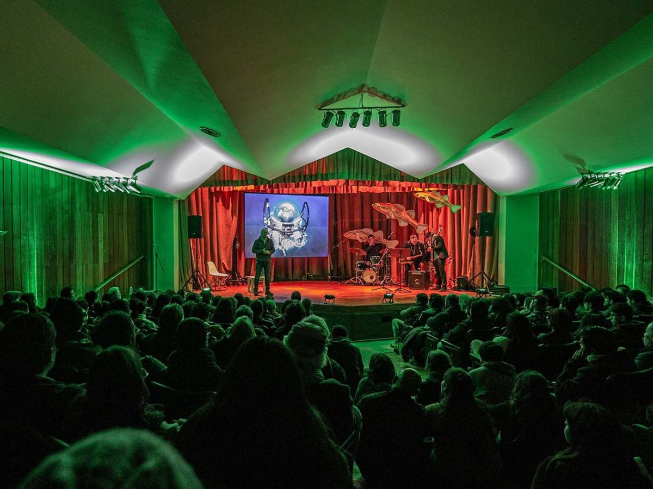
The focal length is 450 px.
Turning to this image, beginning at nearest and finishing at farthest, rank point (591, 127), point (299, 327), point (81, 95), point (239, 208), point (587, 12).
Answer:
point (299, 327) < point (587, 12) < point (81, 95) < point (591, 127) < point (239, 208)

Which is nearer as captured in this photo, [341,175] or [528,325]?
[528,325]

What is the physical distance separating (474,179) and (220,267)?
23.3ft

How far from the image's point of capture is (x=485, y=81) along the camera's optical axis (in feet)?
15.5

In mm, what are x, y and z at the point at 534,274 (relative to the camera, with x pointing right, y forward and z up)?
(5153, 11031, -750)

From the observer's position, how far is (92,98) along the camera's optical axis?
5023 mm

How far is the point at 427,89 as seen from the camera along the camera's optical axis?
18.5 feet

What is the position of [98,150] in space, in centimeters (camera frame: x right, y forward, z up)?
(-315, 631, 131)

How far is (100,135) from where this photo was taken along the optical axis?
5.95 metres

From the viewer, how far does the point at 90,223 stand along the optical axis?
8970 millimetres

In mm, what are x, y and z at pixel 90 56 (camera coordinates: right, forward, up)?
(-2283, 4422, 1822)

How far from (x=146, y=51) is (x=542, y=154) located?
273 inches

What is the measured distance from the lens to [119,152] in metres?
6.77

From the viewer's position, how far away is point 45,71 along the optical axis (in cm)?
418

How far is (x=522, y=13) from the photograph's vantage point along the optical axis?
3.40 metres

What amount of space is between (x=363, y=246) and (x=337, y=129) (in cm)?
510

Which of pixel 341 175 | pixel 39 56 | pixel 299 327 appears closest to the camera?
pixel 299 327

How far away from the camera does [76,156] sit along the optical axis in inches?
247

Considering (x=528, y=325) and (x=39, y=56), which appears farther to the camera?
(x=39, y=56)

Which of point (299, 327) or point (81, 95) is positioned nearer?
point (299, 327)

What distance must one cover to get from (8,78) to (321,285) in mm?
9208

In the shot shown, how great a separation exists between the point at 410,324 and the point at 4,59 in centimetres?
532

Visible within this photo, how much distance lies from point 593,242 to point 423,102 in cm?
558
